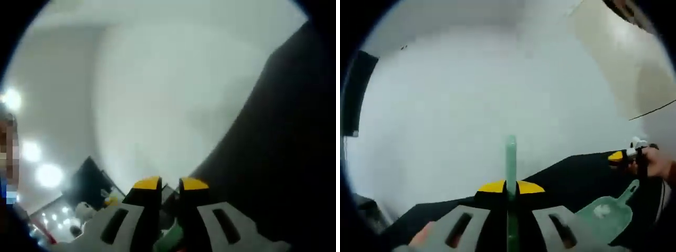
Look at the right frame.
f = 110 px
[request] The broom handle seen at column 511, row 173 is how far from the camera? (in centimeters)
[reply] approx. 9.2 cm
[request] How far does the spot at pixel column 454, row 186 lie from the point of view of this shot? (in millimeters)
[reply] approx. 515 mm
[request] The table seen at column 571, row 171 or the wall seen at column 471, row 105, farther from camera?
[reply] the wall
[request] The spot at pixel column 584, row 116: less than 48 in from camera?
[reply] yes
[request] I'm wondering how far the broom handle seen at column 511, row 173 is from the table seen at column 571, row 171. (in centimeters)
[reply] approx. 54.8 cm
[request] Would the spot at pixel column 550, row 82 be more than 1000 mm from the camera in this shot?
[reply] no
